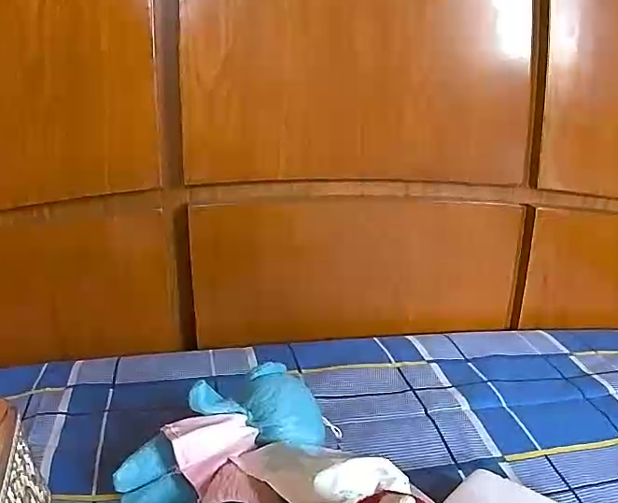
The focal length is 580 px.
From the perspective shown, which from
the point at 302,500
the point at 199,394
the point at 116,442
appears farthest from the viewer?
the point at 116,442

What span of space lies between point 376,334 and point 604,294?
0.326 meters

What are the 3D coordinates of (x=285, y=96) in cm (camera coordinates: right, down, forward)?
(-2.2, -15.4, 55.2)

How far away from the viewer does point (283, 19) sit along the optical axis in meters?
0.529

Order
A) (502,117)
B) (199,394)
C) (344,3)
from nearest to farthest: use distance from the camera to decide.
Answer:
(199,394) → (344,3) → (502,117)

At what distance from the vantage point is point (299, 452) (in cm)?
33.4

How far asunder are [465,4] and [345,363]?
1.316 feet

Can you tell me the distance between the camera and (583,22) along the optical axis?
587mm

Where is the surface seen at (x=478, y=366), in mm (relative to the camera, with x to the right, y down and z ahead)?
(172, 110, 555)

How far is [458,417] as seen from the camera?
0.464 metres

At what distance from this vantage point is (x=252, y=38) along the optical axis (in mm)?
530

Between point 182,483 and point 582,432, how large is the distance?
0.344m

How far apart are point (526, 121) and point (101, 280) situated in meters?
0.489

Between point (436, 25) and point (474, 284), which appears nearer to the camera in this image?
point (436, 25)

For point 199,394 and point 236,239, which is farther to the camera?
point 236,239

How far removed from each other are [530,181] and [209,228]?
0.362 m

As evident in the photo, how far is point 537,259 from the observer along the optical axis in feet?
2.170

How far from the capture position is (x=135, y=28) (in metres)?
0.503

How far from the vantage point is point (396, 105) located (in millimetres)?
578

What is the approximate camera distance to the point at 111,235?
0.552 m

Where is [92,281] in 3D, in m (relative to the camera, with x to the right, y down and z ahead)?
(-0.219, 0.023, 0.559)

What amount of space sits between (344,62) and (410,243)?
207 millimetres

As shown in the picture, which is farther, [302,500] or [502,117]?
[502,117]
